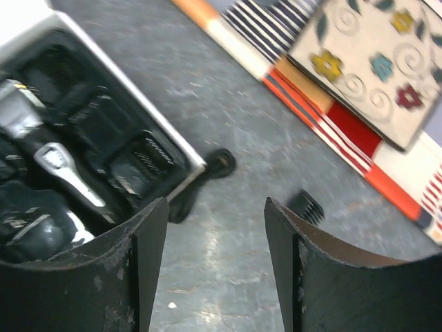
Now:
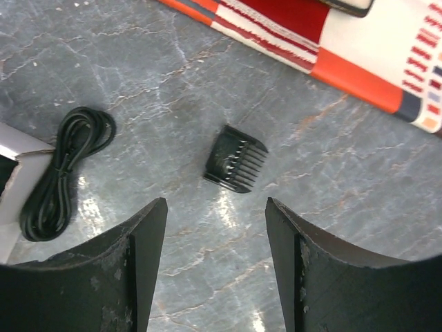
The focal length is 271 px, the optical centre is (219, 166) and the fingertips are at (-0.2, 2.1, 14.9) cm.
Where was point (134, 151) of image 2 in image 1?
[241, 186]
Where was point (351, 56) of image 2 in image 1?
[391, 175]
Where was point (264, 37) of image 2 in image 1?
[341, 144]
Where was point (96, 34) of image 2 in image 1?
[244, 111]
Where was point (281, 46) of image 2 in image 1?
[350, 154]
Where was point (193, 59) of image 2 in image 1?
[294, 144]
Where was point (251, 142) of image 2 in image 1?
[316, 206]
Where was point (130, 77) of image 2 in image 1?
[254, 141]
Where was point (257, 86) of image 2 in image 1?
[327, 172]
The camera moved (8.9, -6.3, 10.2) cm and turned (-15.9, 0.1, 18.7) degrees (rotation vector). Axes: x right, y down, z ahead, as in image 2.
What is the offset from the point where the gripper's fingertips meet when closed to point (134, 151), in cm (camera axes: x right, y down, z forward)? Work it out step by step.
Match in image 1: (241, 186)
Lens distortion: small
Corrected for the turn = (241, 186) rotated by (15.9, -0.1, -18.7) degrees = (234, 103)
Disparity in x = 234 − 134 = 100 px
Pixels from centre = 234 − 219 = 15 px
Depth = (focal length × move right − pixels from centre × move ahead) / disparity = (271 × 8.9 − 15 × 10.2) / 100 = (2411.9 − 153) / 100 = 2258.9 / 100 = 22.6 cm
Right of the camera = (x − centre x) × depth / focal length = (134 − 219) × 22.6 / 271 = -7.1 cm
Down from the camera = (y − centre y) × depth / focal length = (151 − 166) × 22.6 / 271 = -1.3 cm
Offset = (right, down, depth) − fingertips = (-7.1, -1.3, 22.6) − (-0.2, 2.1, 14.9) = (-6.9, -3.4, 7.7) cm
Between the fingers? no
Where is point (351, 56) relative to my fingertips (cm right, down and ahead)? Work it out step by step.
Match in image 1: (391, 175)
Lens distortion: small, but there's too little parallax to triangulate reliably
Depth by eye ≈ 24.1 cm
Right of the camera = (x − centre x) × depth / focal length = (351 − 219) × 24.1 / 271 = 11.7 cm
Down from the camera = (y − centre y) × depth / focal length = (56 − 166) × 24.1 / 271 = -9.8 cm
Offset = (right, down, depth) − fingertips = (11.7, -9.8, 24.1) − (-0.2, 2.1, 14.9) = (11.9, -11.9, 9.2) cm
Between the fingers? no
